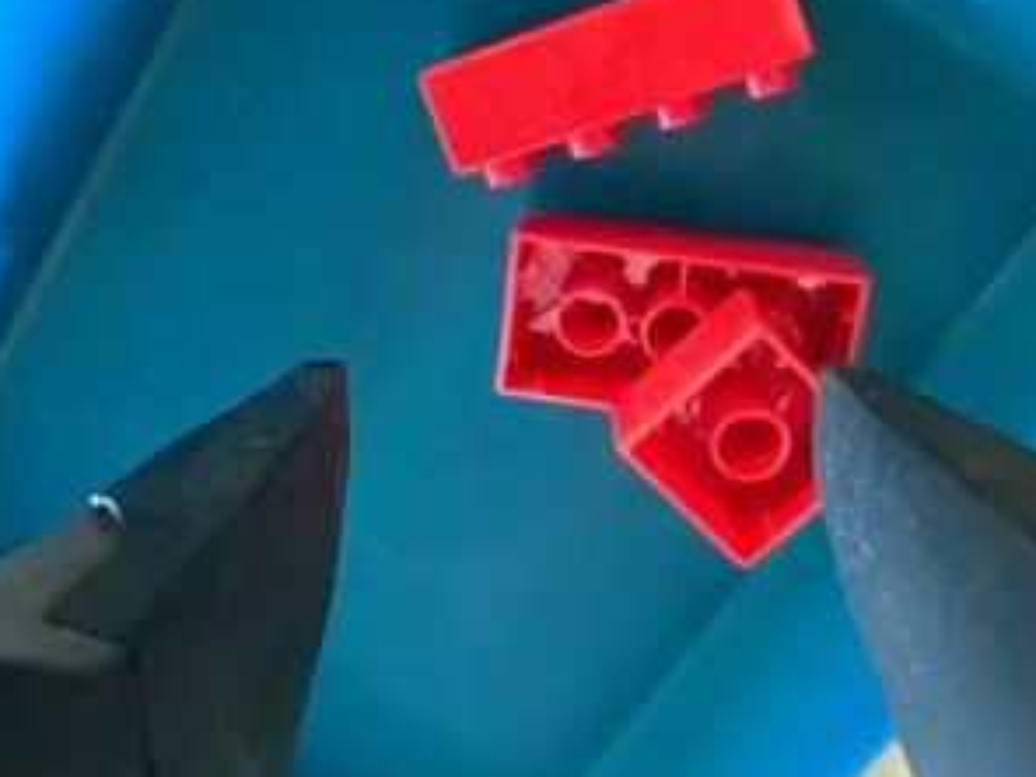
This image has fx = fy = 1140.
Q1. how long is the longer red block at pixel x=694, y=36
Reply in plain English.
A1. That's around 0.065 meters.

Q2. Could you tell me the width of the longer red block at pixel x=694, y=36? Reply in plain English.
A2. Something like 0.019 meters.

Q3. What's the camera depth reading for the longer red block at pixel x=694, y=36? Reply in plain English.
A3. About 0.188 meters.

Q4. What's the as-the-crow-flies distance from the glossy red studded plastic brick at pixel x=617, y=285 to the longer red block at pixel x=694, y=36? Reply in plain English.
A4. About 0.049 meters.

